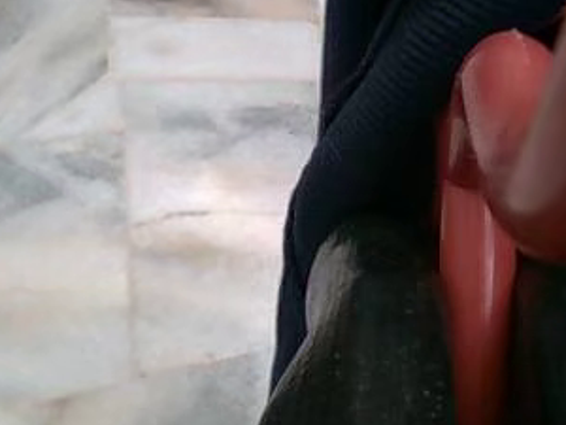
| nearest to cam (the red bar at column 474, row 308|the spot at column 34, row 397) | The red bar at column 474, row 308. |
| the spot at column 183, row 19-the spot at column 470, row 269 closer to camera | The spot at column 470, row 269. |
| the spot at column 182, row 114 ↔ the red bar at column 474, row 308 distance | 104.4 centimeters. |
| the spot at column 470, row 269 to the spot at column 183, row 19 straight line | 115.7 centimeters. |
